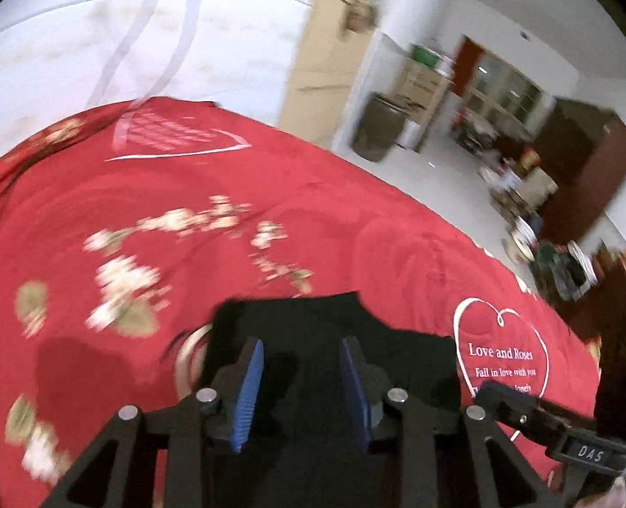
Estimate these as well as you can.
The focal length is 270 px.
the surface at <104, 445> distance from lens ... 4 centimeters.
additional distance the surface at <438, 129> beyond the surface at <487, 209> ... 141 centimeters.
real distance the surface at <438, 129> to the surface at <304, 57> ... 377 centimeters.
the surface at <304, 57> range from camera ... 75 centimeters.
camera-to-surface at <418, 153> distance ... 249 centimeters.
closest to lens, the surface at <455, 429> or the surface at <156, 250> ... The surface at <455, 429>.
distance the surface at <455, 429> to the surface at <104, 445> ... 10 centimeters.
